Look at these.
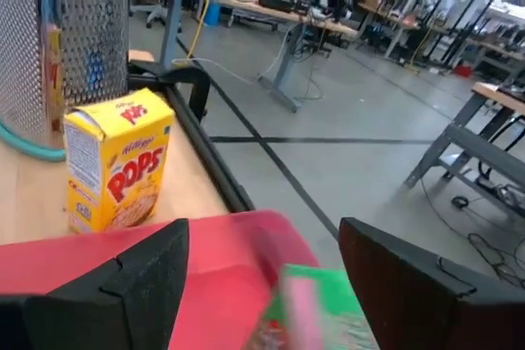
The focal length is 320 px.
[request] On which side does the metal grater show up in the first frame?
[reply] left
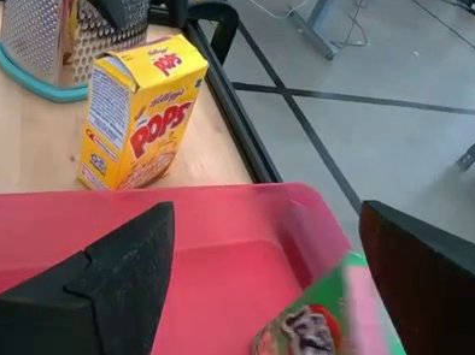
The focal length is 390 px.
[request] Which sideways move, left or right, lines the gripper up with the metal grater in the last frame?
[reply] left
